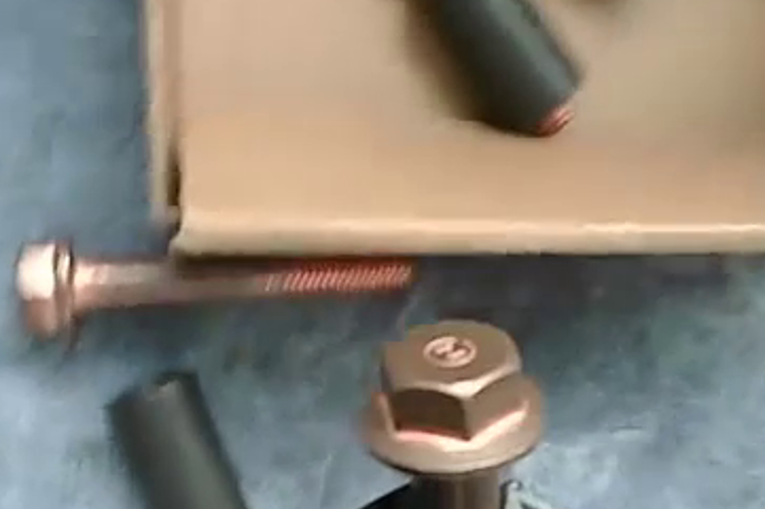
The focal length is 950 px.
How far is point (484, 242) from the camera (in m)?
0.15
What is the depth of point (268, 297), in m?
0.20
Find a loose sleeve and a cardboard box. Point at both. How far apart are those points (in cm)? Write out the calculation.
Loose sleeve: pixel (181, 467), depth: about 18.5 cm
Cardboard box: pixel (579, 206), depth: about 16.6 cm
Gap in the image plane: about 8.8 cm
Depth gap = 18.5 - 16.6 = 1.9 cm
Distance = sqrt(gap in the image plane^2 + depth gap^2) = sqrt(8.8^2 + 1.9^2) = 9.0 cm
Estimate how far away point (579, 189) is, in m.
0.17
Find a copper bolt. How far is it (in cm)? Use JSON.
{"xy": [454, 423], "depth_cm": 10.5}
